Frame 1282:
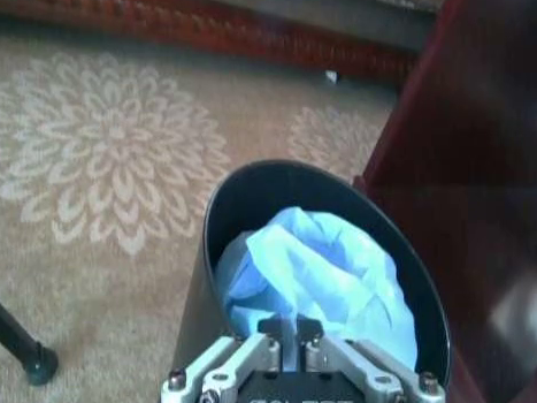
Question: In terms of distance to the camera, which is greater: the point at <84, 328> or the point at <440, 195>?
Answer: point at <440, 195>

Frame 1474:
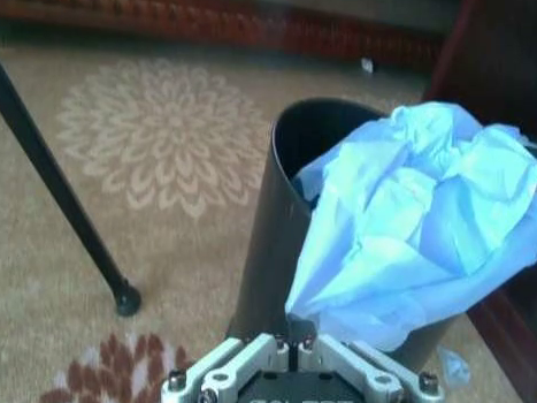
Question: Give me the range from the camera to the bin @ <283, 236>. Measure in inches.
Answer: 13.4

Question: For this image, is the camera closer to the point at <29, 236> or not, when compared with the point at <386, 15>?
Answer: yes

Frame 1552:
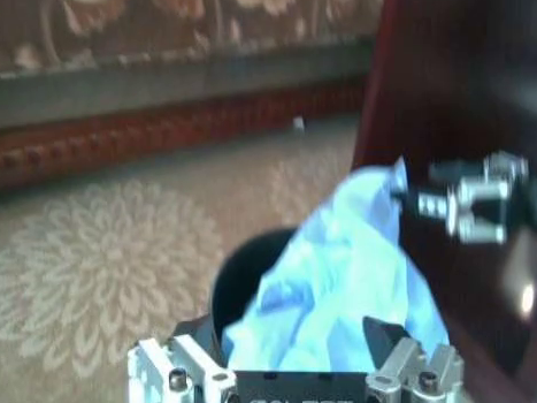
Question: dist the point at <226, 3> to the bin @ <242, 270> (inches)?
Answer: 20.6

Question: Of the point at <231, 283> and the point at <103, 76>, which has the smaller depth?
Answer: point at <231, 283>

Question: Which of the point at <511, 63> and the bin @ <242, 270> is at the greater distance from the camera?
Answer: point at <511, 63>

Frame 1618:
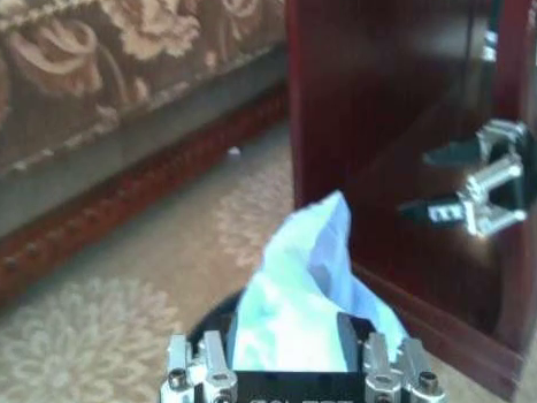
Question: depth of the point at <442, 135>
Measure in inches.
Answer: 41.7

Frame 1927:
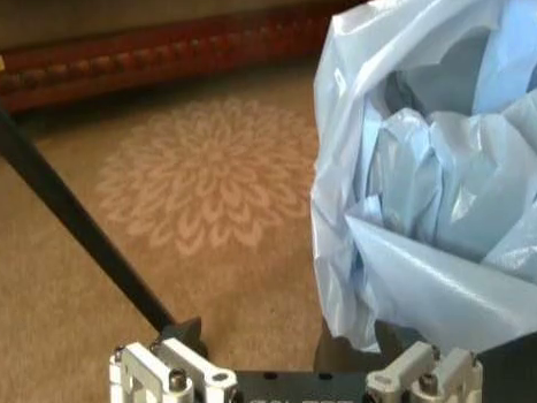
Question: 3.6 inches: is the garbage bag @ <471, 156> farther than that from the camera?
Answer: yes

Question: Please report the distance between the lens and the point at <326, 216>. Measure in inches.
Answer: 9.2

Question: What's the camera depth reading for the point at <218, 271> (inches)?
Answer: 21.3

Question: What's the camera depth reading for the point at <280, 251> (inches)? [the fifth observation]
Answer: 22.3

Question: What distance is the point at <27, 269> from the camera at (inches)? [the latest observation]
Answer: 21.7

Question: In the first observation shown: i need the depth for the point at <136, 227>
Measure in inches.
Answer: 24.0

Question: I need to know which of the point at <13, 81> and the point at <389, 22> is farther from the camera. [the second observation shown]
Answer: point at <389, 22>

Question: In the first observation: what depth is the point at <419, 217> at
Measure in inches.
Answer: 31.0

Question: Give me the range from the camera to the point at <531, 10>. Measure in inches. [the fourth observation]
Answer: 16.4

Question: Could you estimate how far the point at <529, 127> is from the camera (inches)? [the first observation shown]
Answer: 35.6

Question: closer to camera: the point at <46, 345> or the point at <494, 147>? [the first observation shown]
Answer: point at <46, 345>

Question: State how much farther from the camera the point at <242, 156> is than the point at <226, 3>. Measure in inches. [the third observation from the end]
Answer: 12.7

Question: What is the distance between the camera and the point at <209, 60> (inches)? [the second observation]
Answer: 40.1

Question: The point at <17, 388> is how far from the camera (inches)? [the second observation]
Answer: 16.6

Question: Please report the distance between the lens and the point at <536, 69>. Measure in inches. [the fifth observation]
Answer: 10.3

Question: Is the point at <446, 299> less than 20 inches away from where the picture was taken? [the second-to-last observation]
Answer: no

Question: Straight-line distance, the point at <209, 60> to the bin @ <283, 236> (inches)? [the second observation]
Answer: 30.1

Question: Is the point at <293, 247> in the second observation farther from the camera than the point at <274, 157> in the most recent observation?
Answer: no

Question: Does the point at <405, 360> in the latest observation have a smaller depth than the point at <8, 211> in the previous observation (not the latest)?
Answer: yes

